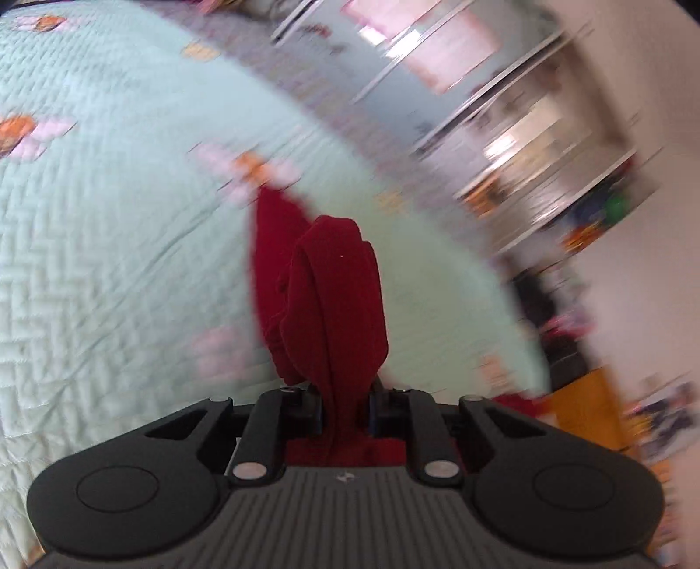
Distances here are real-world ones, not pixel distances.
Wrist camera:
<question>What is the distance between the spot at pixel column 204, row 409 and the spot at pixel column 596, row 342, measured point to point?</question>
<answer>214.6 centimetres</answer>
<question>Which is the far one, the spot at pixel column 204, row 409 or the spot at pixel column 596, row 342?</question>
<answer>the spot at pixel column 596, row 342</answer>
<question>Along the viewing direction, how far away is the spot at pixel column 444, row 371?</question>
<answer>45.0 centimetres</answer>
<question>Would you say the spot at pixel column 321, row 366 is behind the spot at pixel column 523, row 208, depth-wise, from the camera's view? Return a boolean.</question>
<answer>false</answer>
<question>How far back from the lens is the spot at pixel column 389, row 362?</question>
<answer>36.9 centimetres</answer>
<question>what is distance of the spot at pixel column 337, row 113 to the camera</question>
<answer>89.2 centimetres</answer>
